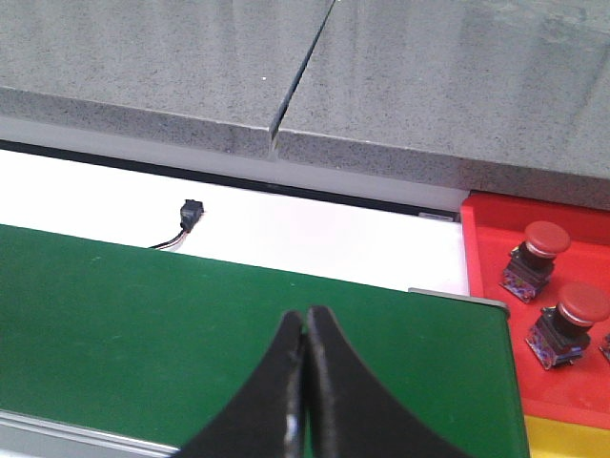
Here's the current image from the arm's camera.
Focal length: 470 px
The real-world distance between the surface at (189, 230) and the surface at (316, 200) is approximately 15.1 cm.
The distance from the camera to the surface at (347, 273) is 47.7 cm.
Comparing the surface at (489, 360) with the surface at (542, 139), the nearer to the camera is the surface at (489, 360).
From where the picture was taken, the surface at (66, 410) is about 29.1 cm away.
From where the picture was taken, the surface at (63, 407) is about 29.3 cm away.
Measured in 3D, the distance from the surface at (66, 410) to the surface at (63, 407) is 0.3 cm.
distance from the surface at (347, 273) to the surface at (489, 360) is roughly 17.2 cm
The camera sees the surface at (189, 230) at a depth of 50.8 cm.
